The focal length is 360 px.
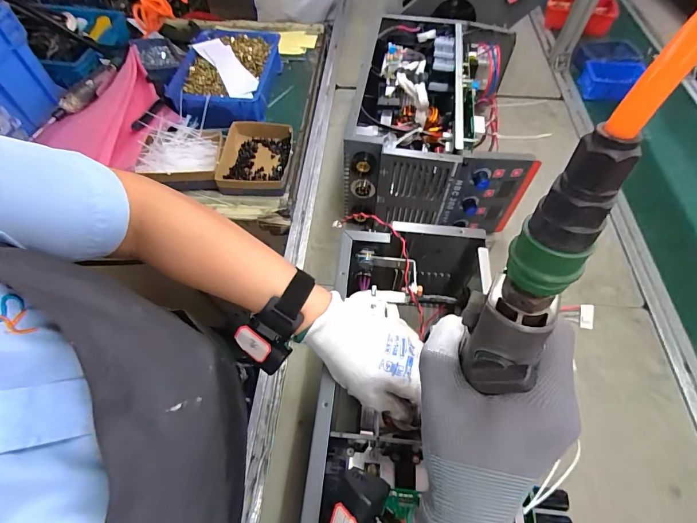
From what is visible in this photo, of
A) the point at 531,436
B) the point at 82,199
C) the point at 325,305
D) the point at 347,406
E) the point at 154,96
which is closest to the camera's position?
the point at 531,436

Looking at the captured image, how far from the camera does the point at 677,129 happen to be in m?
0.808

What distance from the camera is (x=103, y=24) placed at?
0.951 meters

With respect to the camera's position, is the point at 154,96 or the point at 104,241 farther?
the point at 154,96

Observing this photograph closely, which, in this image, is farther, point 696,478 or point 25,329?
point 696,478

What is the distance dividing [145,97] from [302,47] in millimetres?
481

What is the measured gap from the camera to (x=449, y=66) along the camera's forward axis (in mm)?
703

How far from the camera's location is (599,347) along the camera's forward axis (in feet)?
1.950

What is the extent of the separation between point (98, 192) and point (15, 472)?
7.28 inches

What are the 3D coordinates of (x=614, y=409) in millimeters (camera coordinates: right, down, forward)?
(402, 224, 551)

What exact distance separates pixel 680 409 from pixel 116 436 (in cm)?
70.6

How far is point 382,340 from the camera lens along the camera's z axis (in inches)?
13.90

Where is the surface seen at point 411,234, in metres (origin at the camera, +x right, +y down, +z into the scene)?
(0.081, -0.035, 0.468)

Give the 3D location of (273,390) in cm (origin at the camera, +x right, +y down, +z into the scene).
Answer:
(-11.4, 19.6, 55.5)

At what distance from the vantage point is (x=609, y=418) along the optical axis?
21.49 inches

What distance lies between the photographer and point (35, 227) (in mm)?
258

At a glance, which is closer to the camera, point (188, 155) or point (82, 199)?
point (82, 199)

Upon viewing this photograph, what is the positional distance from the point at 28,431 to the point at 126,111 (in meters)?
0.816

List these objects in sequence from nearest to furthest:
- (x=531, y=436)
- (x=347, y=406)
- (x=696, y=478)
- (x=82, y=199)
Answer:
(x=531, y=436) → (x=82, y=199) → (x=347, y=406) → (x=696, y=478)

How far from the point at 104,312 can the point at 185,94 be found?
2.341 ft

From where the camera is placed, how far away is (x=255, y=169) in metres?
0.770

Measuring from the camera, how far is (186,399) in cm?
23.4

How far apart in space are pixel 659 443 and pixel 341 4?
4.648 feet
